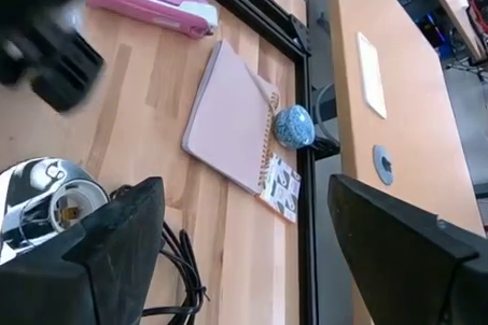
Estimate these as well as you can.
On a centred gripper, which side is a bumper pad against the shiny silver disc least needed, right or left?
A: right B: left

A

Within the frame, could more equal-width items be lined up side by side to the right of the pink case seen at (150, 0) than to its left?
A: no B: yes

B

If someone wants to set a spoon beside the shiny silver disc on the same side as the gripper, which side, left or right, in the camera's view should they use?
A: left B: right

B

